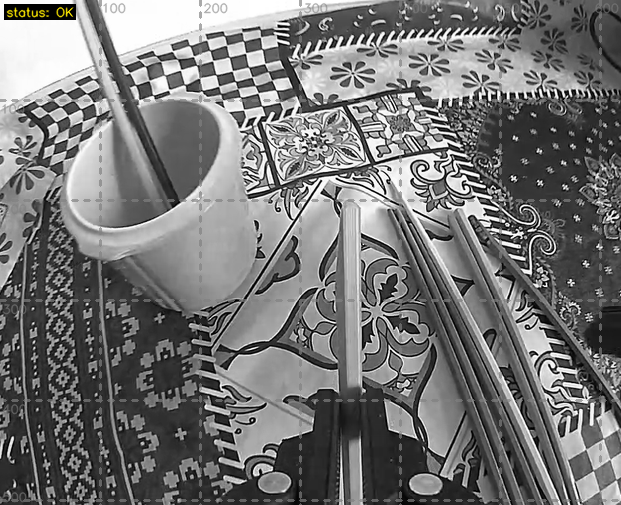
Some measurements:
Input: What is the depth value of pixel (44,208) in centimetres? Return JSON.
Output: {"value_cm": 28.8}
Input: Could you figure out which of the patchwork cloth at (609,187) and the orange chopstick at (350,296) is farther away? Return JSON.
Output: {"value": "patchwork cloth"}
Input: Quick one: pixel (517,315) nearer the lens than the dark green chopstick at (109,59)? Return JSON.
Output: {"value": false}
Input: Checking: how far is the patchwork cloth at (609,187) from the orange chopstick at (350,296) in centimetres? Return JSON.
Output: {"value_cm": 28.5}
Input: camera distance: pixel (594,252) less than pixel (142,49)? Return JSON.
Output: {"value": true}
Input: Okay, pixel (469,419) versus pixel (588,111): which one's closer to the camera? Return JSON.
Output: {"value": "pixel (469,419)"}
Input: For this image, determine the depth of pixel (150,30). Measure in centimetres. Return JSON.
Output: {"value_cm": 30.4}
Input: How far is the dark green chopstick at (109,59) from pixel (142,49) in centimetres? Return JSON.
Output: {"value_cm": 15.6}
